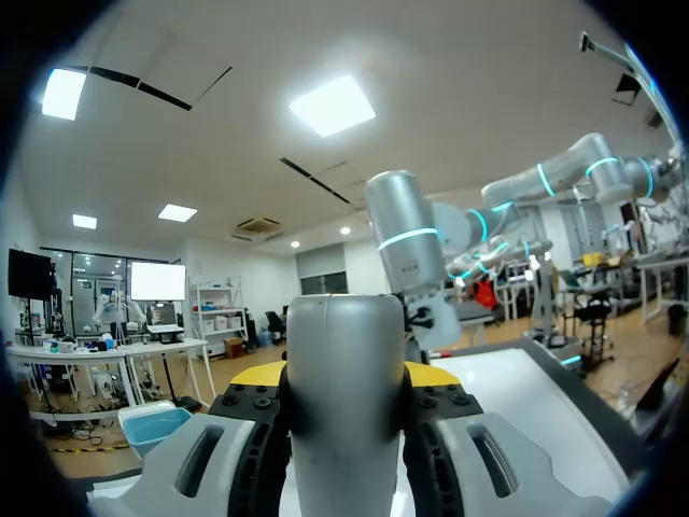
depth from camera for the spot at (x=366, y=94) 1.6 meters
How far apart, point to point, are the spot at (x=264, y=281) and the spot at (x=334, y=201)? 3.0 meters
How far away does the spot at (x=521, y=273) sit from the point where this was shot? 4.1 meters
